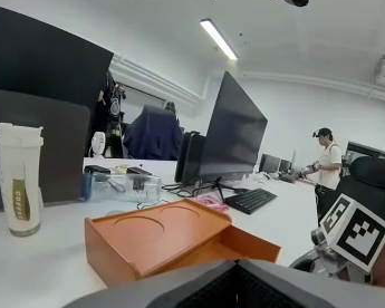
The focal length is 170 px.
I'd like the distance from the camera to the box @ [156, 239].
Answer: Around 24.5 cm.
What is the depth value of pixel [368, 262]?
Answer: Around 9.8 cm.
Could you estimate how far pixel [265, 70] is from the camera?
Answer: Around 385.0 cm.
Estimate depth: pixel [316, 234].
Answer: Around 18.1 cm.
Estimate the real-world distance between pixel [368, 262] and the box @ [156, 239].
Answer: Around 29.0 cm.
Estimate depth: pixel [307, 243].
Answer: Around 39.8 cm.
